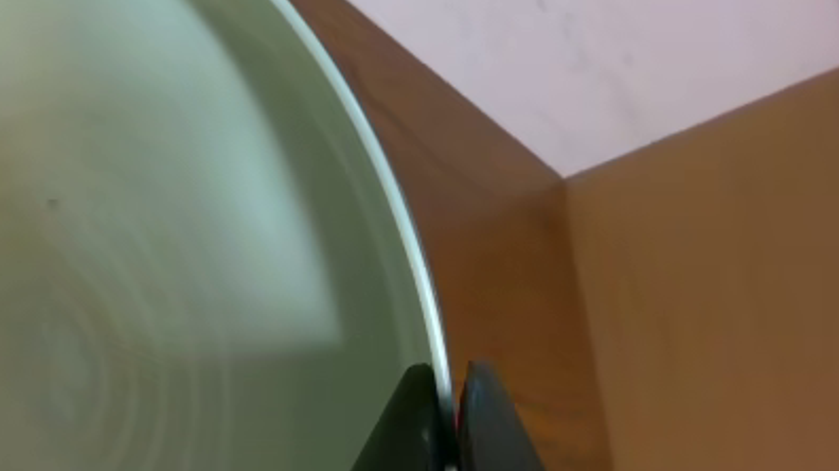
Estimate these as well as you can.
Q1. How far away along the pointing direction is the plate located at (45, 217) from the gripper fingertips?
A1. 4.1 cm.

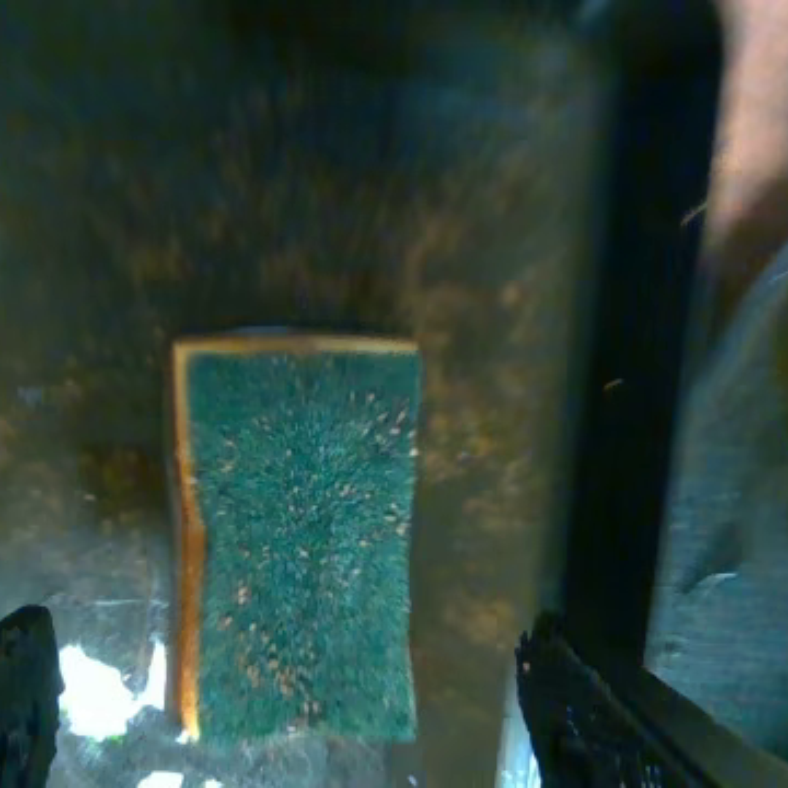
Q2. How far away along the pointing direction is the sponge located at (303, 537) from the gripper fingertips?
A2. 5.2 cm.

